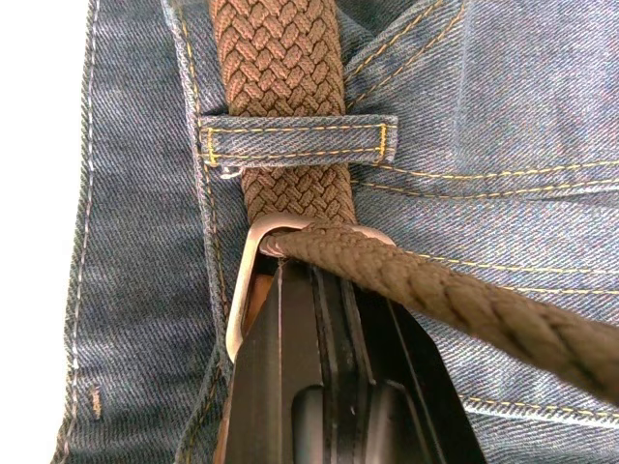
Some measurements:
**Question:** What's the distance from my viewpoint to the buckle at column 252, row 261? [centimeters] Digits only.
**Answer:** 9.2

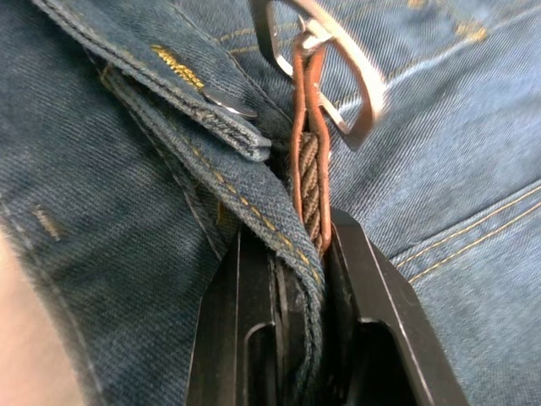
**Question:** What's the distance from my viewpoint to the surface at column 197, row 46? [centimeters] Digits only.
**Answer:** 9.4

